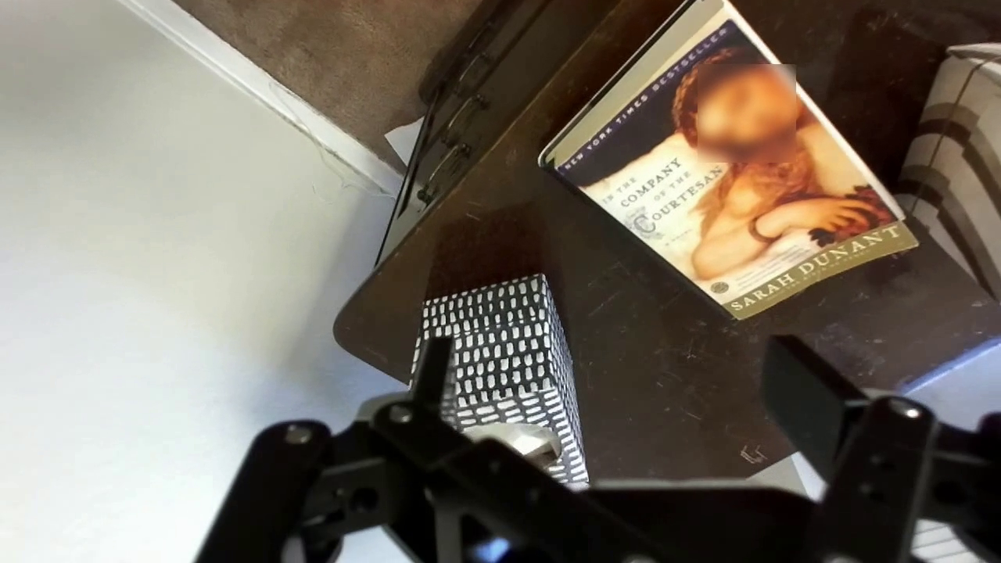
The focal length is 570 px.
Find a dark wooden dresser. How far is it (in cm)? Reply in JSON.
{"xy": [491, 225], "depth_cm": 45.6}
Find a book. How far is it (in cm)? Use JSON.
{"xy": [704, 149], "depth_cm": 35.2}
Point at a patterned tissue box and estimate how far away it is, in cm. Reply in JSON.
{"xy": [498, 319], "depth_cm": 44.6}
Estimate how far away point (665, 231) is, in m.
0.396
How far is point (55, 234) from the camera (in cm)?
65.8
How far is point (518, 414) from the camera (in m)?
0.391
